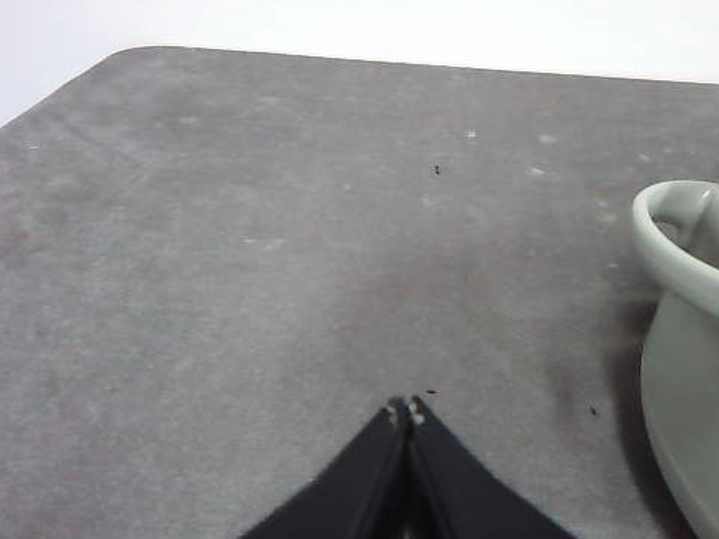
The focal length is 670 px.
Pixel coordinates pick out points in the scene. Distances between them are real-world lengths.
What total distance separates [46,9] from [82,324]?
0.54 metres

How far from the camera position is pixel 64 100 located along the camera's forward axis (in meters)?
0.62

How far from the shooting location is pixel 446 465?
99 millimetres

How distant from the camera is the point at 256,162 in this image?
0.51 meters

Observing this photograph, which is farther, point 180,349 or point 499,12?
point 499,12

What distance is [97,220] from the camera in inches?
17.02

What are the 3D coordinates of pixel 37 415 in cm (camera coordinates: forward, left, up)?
(29.1, 13.3, -6.1)

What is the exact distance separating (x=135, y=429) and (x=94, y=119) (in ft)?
1.21

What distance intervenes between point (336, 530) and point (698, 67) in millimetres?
790

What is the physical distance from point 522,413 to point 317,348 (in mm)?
103

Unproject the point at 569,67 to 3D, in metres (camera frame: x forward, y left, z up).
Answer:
(0.737, -0.232, 0.223)

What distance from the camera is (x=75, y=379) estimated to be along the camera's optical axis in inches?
12.19

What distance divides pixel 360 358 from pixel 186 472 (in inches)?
3.78

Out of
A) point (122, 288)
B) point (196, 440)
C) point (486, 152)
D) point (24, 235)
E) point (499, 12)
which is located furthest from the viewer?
point (499, 12)

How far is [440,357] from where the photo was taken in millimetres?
326

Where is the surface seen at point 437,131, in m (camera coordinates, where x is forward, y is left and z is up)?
(0.573, -0.066, 0.118)

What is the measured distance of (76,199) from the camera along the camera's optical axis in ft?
1.49

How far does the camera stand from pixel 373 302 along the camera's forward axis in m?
0.36

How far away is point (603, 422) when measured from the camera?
29.0 cm

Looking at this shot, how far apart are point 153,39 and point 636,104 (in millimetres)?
508

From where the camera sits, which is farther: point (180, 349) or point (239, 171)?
point (239, 171)

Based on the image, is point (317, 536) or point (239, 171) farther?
point (239, 171)

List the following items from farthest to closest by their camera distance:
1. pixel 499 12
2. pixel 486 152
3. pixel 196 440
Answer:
pixel 499 12, pixel 486 152, pixel 196 440
